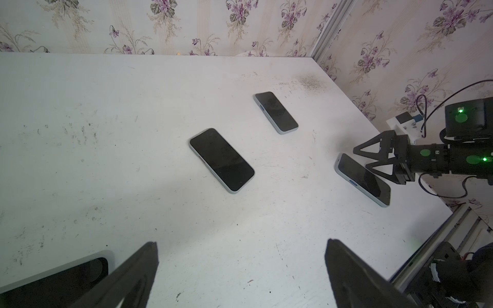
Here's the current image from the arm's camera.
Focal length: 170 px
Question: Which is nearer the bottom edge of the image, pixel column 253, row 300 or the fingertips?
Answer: Pixel column 253, row 300 is nearer the bottom of the image than the fingertips.

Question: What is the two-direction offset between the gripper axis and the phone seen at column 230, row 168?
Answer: The gripper should go 0.9 inches to the left and 4.1 inches down.

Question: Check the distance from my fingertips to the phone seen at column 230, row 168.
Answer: 10.7 inches in a straight line.

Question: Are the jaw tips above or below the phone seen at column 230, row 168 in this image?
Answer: The jaw tips appear below the phone seen at column 230, row 168 in the image.

